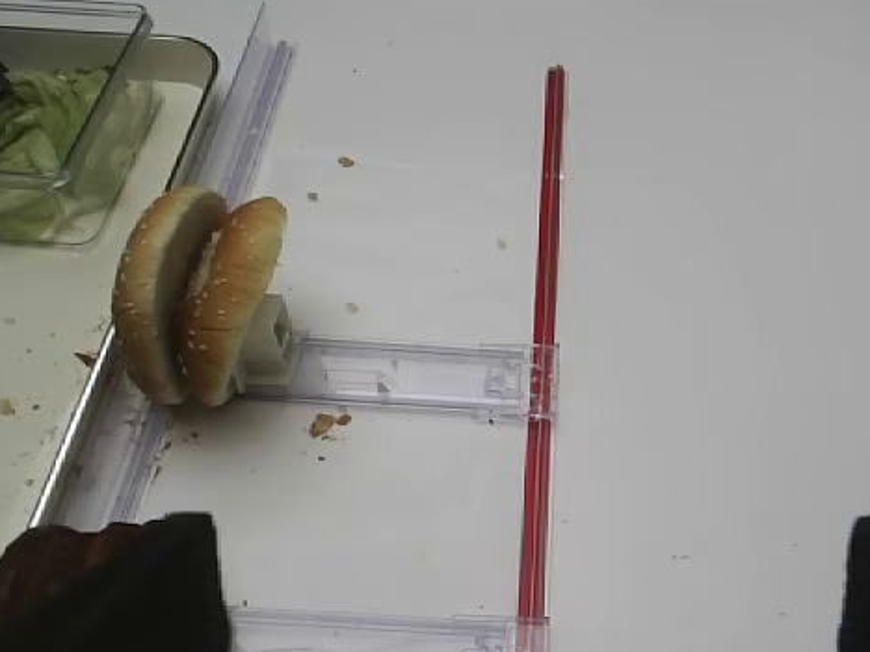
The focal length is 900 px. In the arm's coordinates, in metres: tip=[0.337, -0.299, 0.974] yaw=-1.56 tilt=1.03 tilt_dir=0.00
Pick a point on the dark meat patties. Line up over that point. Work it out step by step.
Dark meat patties: at (47, 574)
Going straight down, the gripper lands: below the picture
Offset right in the picture ≈ -0.147 m
Offset up in the picture ≈ 0.069 m
Picture right, in the arm's axes = (cos(yaw), sin(yaw)) = (cos(-1.56), sin(-1.56)) = (0.011, -1.000)
Picture up, in the arm's axes = (-sin(yaw), cos(yaw)) = (1.000, 0.011)
Move = offset right × picture right + offset up × picture up = -0.147 × (0.011, -1.000) + 0.069 × (1.000, 0.011) = (0.067, 0.148) m
New position = tip + move = (0.337, -0.299) + (0.067, 0.148) = (0.404, -0.151) m
Length of the move = √(0.067² + 0.148²) = 0.162 m
Lined up before the move (within 0.02 m)? 0.162 ≥ 0.02, so no
